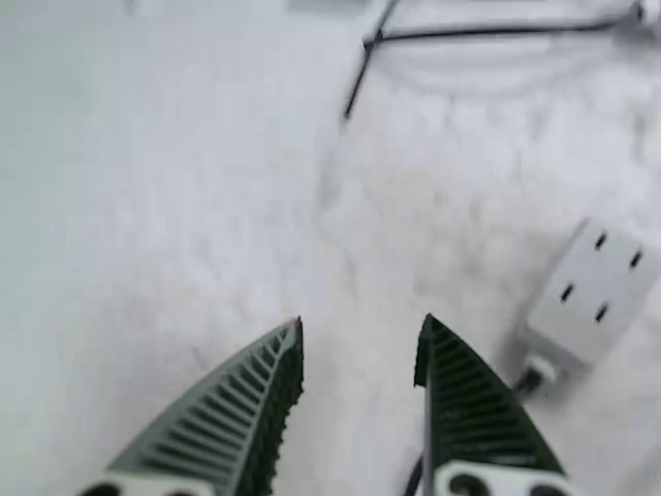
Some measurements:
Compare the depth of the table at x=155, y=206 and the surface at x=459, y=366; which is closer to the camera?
The surface at x=459, y=366.

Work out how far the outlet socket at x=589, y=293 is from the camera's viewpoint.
0.145 m.

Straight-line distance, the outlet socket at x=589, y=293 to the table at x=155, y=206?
0.175 m.

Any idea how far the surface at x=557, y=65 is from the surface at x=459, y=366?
0.142 m.

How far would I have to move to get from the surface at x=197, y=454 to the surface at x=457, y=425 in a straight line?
0.048 m.

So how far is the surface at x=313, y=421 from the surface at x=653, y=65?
0.185 m.

